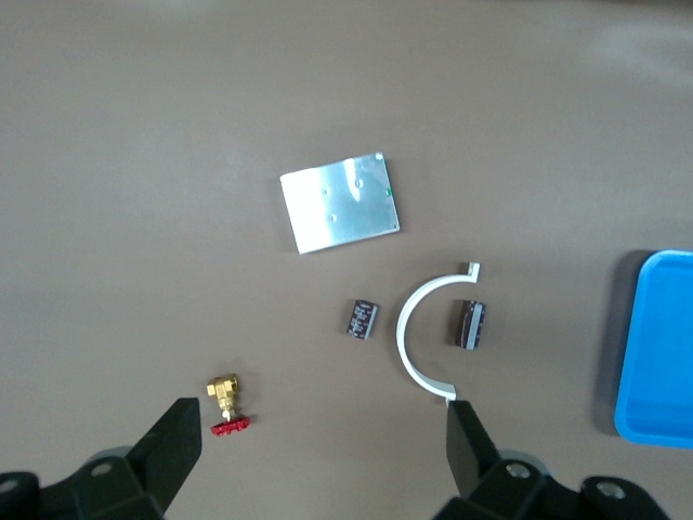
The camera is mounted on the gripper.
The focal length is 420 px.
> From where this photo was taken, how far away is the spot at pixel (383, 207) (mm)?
Looks like 524 mm.
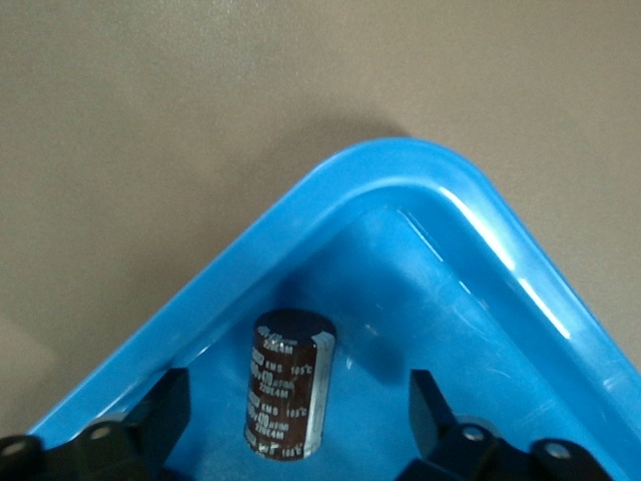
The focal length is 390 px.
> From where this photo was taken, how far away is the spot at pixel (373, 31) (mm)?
Looks like 131 mm.
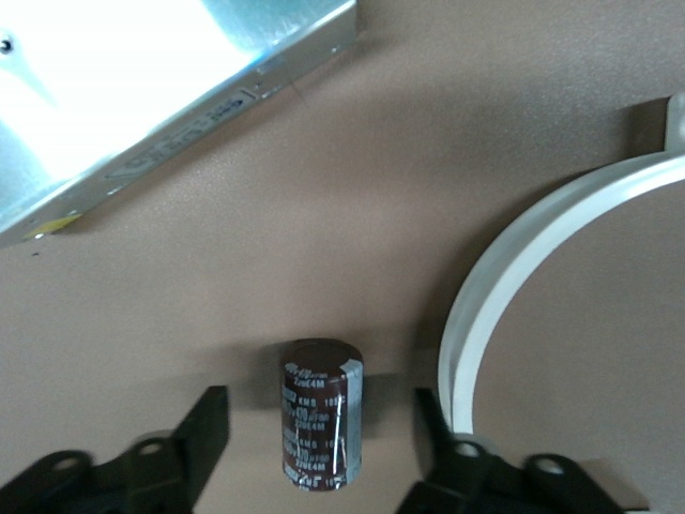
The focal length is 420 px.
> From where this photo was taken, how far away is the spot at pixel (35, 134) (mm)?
Looks like 106 mm.
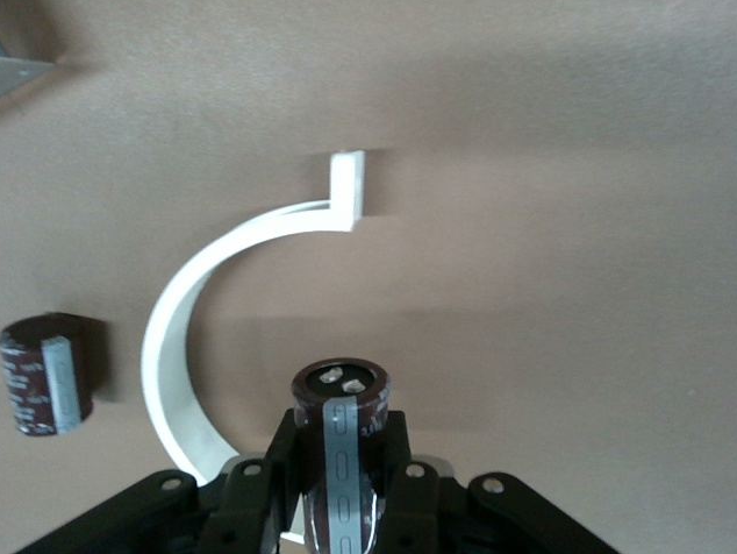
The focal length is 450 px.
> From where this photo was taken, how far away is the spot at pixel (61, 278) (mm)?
Looks like 199 mm.
